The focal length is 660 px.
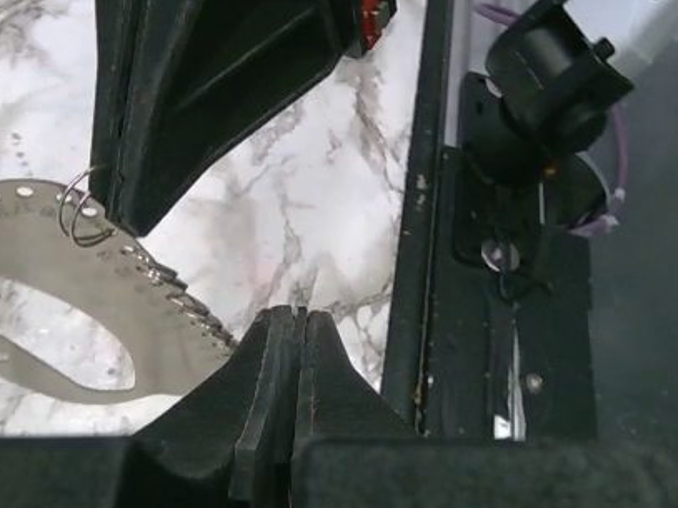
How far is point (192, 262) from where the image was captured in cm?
42.4

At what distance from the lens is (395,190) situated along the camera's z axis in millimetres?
502

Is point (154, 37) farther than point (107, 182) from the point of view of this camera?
No

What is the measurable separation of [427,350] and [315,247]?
10.4cm

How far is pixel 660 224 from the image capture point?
55.9 cm

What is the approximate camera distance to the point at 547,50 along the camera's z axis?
1.369 feet

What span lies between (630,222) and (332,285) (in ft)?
0.903

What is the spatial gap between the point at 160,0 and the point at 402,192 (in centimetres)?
36.7

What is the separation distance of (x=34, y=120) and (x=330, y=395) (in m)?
0.424

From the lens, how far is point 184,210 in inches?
17.38

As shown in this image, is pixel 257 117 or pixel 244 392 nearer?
pixel 244 392

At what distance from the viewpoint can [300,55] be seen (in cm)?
18.4

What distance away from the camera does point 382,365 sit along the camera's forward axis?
42.5 centimetres

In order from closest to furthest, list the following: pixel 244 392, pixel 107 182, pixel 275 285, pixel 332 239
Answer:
pixel 244 392
pixel 107 182
pixel 275 285
pixel 332 239

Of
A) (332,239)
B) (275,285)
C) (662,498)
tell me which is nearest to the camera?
(662,498)

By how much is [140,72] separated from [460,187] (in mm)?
386

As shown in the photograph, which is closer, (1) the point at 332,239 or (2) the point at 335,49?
(2) the point at 335,49

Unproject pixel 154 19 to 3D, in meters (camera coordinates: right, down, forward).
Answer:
(-0.043, -0.055, 0.151)

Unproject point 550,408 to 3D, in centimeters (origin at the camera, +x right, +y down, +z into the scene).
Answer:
(14.2, 10.4, 44.0)

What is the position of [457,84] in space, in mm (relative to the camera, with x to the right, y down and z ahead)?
(105, -152, 582)

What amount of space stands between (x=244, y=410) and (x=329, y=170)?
16.31 inches

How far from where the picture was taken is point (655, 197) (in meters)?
0.574

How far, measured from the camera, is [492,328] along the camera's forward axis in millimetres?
461
